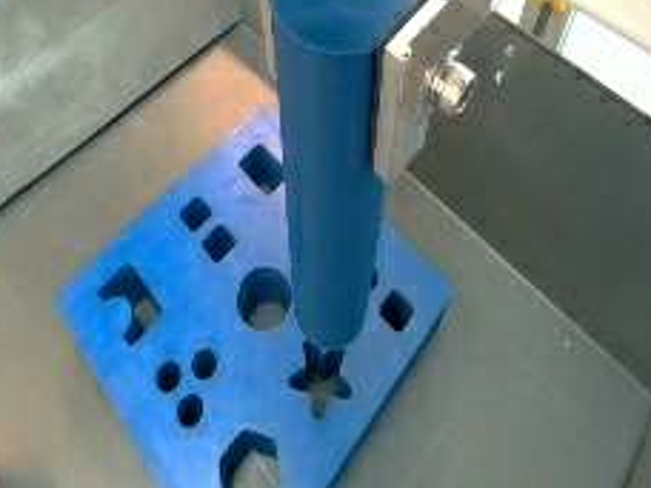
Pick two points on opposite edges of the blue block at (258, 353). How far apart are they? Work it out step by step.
Real span ≈ 23.0 cm
Edges: (131, 226), (355, 450)
Span in the image = √((355 - 131)² + (450 - 226)²) = 317 px
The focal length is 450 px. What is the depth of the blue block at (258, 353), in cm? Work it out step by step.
Distance = focal length × real span / span in the image = 450 × 23.0 / 317 = 32.6 cm
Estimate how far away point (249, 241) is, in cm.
37.9
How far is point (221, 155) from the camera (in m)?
0.420
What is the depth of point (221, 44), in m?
0.564
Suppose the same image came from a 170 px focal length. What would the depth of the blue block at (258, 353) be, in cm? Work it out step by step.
Distance = focal length × real span / span in the image = 170 × 23.0 / 317 = 12.3 cm
